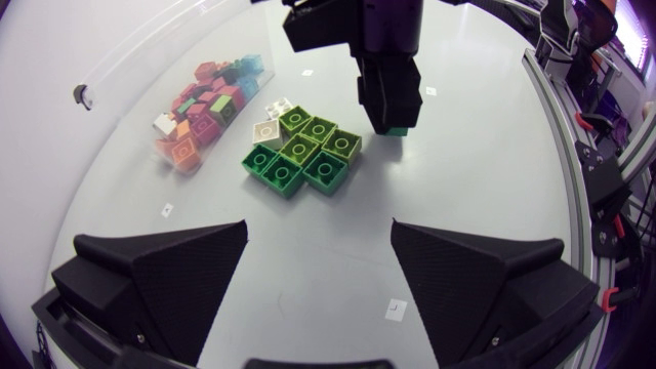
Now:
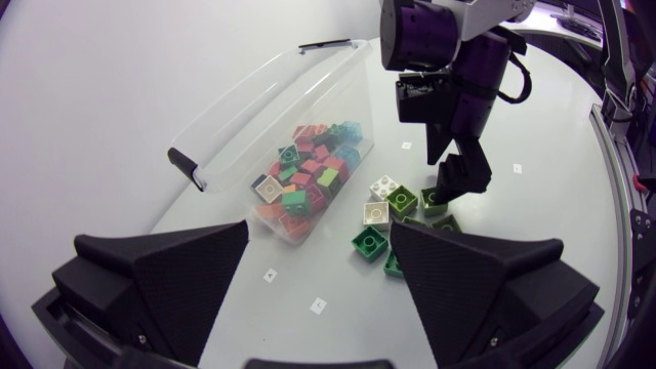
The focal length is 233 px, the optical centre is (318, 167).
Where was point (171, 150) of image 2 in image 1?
[76, 89]
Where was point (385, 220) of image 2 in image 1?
[275, 136]
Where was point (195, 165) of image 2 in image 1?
[85, 87]
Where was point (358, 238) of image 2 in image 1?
[248, 158]
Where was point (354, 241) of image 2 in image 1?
[244, 162]
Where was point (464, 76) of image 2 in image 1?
out of view
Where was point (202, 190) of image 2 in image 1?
[89, 109]
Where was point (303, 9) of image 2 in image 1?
out of view
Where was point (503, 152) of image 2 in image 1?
hidden
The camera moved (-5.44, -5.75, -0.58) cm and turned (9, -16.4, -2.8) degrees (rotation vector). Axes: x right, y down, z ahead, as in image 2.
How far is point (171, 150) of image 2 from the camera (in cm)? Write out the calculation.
Match in image 1: (76, 89)
Lens distortion: too large to triangulate
Depth ≈ 25.0 cm
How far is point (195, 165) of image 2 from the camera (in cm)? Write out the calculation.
Match in image 1: (85, 87)
Lens distortion: too large to triangulate
Depth ≈ 19.4 cm
